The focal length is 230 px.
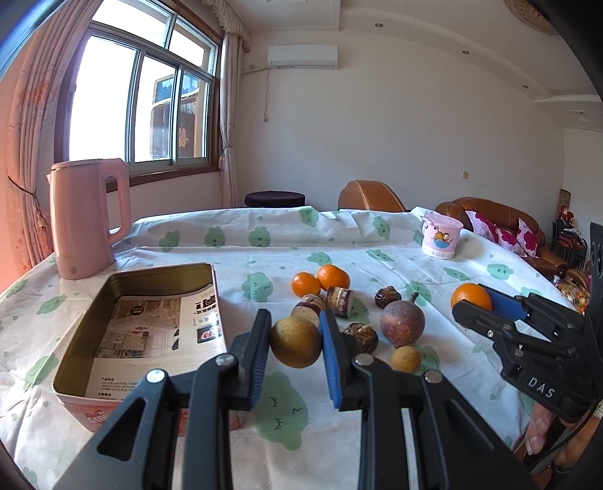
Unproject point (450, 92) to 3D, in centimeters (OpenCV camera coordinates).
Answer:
(192.8, -205.3, 180.0)

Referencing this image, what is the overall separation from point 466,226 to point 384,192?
136.5cm

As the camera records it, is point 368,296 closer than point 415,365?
No

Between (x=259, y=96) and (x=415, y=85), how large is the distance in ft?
6.137

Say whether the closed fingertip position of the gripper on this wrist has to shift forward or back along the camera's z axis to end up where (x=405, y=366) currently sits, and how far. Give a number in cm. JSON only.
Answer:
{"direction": "forward", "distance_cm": 4.2}

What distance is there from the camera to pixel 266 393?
0.162m

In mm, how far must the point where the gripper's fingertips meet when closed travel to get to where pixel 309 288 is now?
159

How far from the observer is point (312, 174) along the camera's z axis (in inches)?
96.94

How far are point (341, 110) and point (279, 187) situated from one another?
115.4cm

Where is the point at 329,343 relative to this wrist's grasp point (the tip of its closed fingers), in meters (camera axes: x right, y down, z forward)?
(0.015, 0.001, -0.040)

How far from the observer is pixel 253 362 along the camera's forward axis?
0.078m

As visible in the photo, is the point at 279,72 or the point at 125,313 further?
the point at 279,72

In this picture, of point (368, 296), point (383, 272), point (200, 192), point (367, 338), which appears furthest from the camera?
point (200, 192)

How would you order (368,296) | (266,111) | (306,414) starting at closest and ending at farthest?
(306,414) → (368,296) → (266,111)

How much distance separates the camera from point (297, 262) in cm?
40.2

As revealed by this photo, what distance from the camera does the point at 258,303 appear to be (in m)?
0.282

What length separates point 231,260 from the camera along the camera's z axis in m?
0.393

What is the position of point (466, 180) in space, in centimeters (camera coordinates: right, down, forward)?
(217.2, -98.2, 220.0)

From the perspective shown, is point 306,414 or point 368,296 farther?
point 368,296

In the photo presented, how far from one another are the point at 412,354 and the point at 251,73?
2.992 metres

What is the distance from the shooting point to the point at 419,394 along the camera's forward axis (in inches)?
2.38

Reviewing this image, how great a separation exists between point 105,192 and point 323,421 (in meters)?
0.489

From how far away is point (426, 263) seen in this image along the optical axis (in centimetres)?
42.2

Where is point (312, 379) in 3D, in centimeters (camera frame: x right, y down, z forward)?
(1.5, 10.5, 17.9)

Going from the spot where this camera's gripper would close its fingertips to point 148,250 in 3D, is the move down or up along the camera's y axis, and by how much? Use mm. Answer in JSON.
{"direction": "up", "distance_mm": 49}

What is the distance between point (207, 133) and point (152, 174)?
994 millimetres

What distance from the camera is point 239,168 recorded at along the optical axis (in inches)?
97.81
